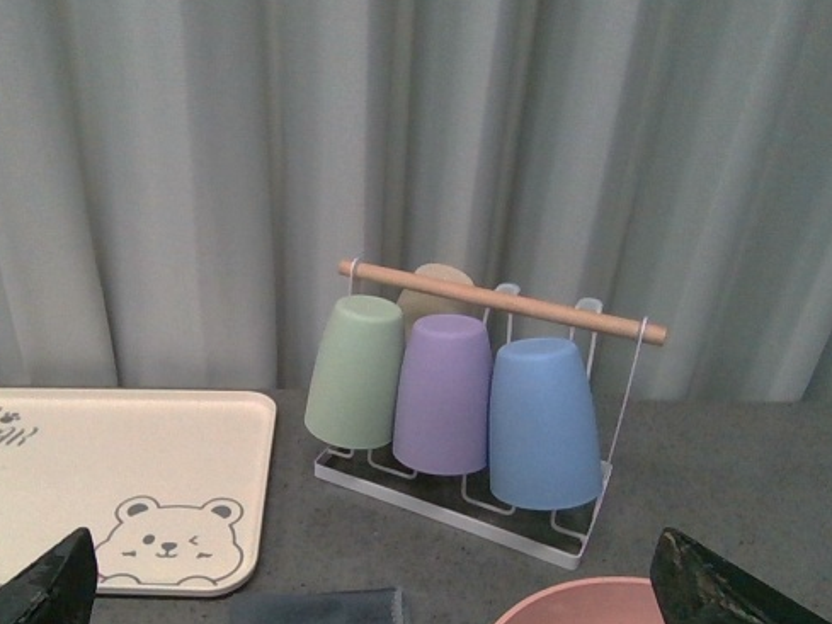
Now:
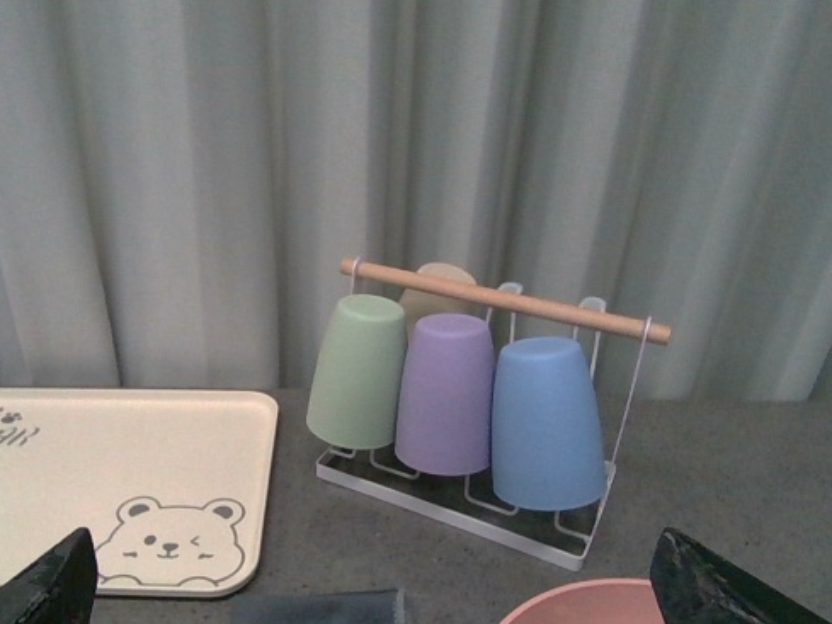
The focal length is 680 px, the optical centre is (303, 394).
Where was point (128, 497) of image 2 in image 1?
[127, 496]
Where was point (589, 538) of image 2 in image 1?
[585, 537]
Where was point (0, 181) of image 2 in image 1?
out of view
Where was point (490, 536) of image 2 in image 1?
[488, 535]
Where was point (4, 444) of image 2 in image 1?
[2, 444]
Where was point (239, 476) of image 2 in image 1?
[237, 476]
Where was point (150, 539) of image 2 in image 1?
[149, 539]
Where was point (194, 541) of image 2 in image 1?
[193, 540]
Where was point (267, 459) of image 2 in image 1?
[266, 459]
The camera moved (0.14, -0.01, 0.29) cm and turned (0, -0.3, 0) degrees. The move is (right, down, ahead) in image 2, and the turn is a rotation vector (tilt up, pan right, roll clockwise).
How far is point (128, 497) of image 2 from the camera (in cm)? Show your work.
In image 1: (127, 496)
Lens distortion: small
With the camera's turn undone = (127, 496) rotated by (0, 0.3, 0) degrees = (131, 496)
Parallax in x = 131 - 128 = 3 px, too small to triangulate
Depth by eye ≈ 58.4 cm
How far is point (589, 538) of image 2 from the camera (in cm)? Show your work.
In image 1: (585, 537)
Lens distortion: small
With the camera's turn undone = (585, 537) rotated by (0, 0.3, 0) degrees = (589, 537)
Parallax in y = 537 - 538 = -1 px, too small to triangulate
Depth by eye ≈ 52.1 cm
